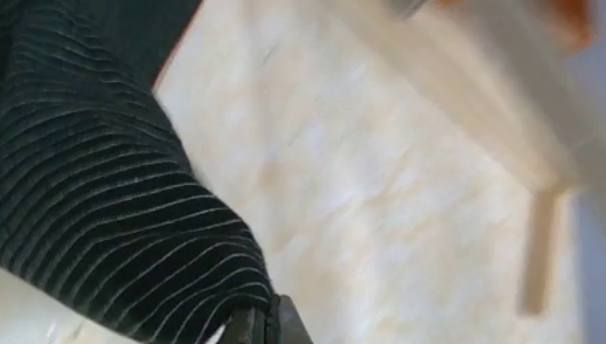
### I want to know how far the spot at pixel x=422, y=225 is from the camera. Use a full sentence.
Along the camera's viewing axis, the spot at pixel x=422, y=225 is 483 mm out.

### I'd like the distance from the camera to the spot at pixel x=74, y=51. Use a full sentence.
From the look of it, the spot at pixel x=74, y=51 is 252 mm from the camera.

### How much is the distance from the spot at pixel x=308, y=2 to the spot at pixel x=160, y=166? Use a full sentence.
The segment joining the spot at pixel x=308, y=2 and the spot at pixel x=160, y=166 has a length of 272 mm.

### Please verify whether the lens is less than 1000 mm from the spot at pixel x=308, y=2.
yes

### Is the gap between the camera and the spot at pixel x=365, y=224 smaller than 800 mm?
yes

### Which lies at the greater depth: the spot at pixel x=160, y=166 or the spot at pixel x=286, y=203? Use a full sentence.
Comparing the spot at pixel x=286, y=203 and the spot at pixel x=160, y=166, the more distant object is the spot at pixel x=286, y=203.

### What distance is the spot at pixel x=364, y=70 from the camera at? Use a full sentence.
In camera coordinates, the spot at pixel x=364, y=70 has a depth of 464 mm.

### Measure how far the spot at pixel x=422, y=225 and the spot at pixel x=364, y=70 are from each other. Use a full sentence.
The segment joining the spot at pixel x=422, y=225 and the spot at pixel x=364, y=70 has a length of 131 mm.

